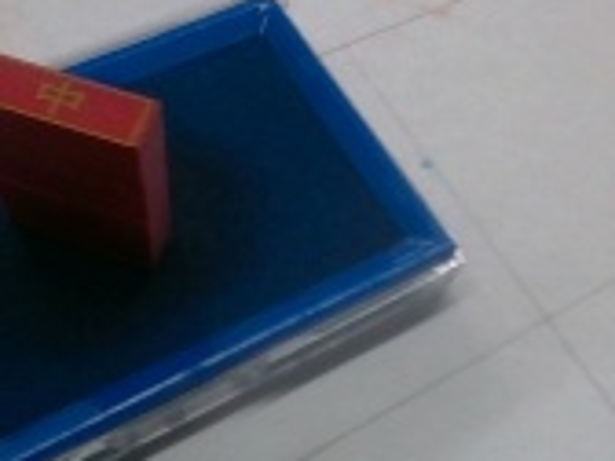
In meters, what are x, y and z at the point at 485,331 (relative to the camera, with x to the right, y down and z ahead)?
(0.041, 0.024, 0.183)

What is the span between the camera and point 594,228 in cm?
20.1

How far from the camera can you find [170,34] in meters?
0.194

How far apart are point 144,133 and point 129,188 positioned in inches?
0.50

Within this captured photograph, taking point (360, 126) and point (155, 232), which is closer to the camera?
point (155, 232)

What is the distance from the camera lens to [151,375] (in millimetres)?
154

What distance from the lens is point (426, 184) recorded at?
203mm

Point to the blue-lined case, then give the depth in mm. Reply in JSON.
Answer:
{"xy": [302, 217], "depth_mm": 177}

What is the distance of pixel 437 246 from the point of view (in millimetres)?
174

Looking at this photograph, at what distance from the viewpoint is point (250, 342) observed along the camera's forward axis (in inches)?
6.25

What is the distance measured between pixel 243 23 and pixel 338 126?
36 millimetres

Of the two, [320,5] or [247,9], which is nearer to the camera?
[247,9]

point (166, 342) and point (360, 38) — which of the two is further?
point (360, 38)

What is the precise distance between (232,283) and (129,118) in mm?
45

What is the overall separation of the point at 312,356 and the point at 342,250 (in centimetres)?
2.5

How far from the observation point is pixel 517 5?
0.238m

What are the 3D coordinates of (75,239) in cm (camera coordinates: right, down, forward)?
(-4.8, 0.2, 16.5)

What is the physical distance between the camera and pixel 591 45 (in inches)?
9.15
